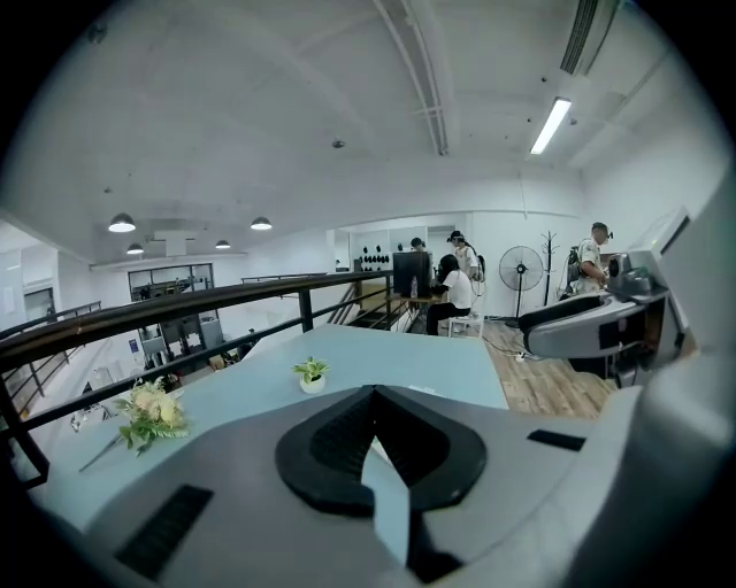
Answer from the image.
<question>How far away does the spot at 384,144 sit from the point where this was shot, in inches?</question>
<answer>105.0 inches</answer>
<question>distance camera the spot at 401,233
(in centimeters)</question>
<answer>514.4 centimeters</answer>
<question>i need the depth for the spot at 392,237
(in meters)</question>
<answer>5.288 meters</answer>
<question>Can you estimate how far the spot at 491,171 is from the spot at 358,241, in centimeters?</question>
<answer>433.2 centimeters</answer>
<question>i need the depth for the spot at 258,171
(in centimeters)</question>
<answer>285.5 centimeters</answer>
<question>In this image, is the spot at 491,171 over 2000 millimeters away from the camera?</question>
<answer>yes</answer>
